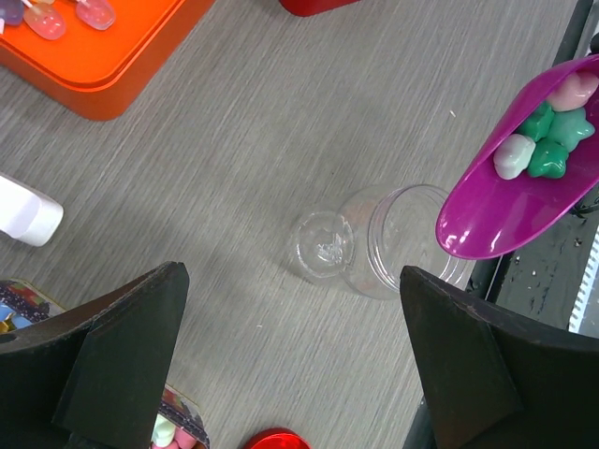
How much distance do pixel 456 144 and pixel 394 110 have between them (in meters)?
0.08

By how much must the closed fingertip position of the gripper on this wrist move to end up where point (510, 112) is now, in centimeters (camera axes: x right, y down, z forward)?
(10.4, -7.3, 2.6)

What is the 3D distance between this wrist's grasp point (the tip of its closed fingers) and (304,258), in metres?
0.16

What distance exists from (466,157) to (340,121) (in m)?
0.15

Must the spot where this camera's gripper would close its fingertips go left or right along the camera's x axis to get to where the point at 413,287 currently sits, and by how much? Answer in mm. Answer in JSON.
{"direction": "right", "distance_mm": 44}

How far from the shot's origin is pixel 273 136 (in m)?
0.31

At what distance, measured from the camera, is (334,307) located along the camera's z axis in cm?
31.6

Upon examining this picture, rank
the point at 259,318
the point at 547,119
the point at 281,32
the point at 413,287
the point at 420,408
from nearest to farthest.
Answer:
the point at 413,287 < the point at 547,119 < the point at 259,318 < the point at 281,32 < the point at 420,408

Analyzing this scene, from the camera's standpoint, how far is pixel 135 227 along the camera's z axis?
10.42 inches

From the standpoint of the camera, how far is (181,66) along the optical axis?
11.16 inches

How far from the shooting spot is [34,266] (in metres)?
0.24

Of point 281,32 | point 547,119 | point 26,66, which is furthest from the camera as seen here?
point 281,32

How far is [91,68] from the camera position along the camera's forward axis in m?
0.26

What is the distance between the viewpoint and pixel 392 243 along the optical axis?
0.647 feet

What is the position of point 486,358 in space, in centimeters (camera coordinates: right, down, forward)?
(4.2, 3.0, 8.2)

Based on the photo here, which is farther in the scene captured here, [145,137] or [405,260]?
[145,137]

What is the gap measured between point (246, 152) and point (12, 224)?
163 millimetres

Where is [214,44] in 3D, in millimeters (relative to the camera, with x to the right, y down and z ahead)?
(-69, -147, 294)

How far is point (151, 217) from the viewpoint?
0.882 ft

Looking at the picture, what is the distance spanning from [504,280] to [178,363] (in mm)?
331

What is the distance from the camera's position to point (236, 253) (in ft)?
0.95

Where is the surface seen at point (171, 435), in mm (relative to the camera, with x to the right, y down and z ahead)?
(-86, 140, 243)

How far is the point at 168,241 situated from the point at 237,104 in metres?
0.12

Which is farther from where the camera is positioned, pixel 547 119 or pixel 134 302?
pixel 547 119

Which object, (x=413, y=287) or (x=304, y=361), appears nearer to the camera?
(x=413, y=287)

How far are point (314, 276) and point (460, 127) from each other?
0.730ft

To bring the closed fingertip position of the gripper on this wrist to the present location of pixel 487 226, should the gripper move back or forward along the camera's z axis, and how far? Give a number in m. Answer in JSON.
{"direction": "forward", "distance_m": 0.038}
